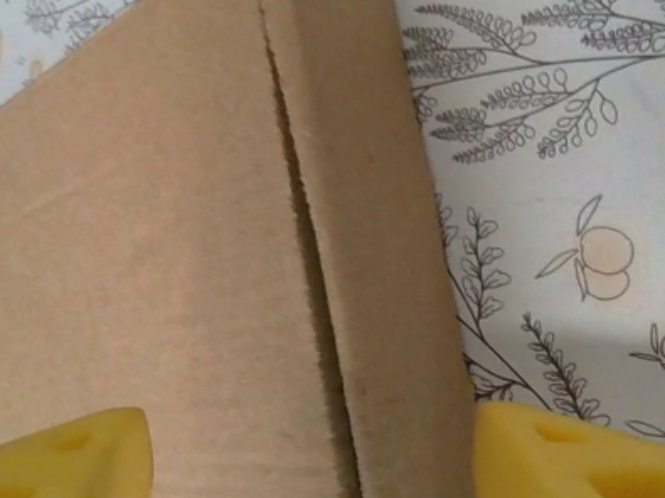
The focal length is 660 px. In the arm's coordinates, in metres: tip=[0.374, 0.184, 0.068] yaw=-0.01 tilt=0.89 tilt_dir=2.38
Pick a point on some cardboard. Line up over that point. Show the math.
Cardboard: at (186, 233)
Where the gripper would land: (374, 417)
Offset right in the picture ≈ -0.040 m
Offset up in the picture ≈ 0.031 m
Picture right, in the arm's axes = (cos(yaw), sin(yaw)) = (cos(-0.01), sin(-0.01)) = (1.000, -0.010)
Picture up, in the arm's axes = (-sin(yaw), cos(yaw)) = (0.010, 1.000)
Move = offset right × picture right + offset up × picture up = -0.040 × (1.000, -0.010) + 0.031 × (0.010, 1.000) = (-0.040, 0.031) m
Goal = tip + move = (0.374, 0.184) + (-0.040, 0.031) = (0.334, 0.215) m
Length of the move = √((-0.040)² + 0.031²) = 0.051 m
Already lined up (within 0.02 m)? 0.051 ≥ 0.02, so no
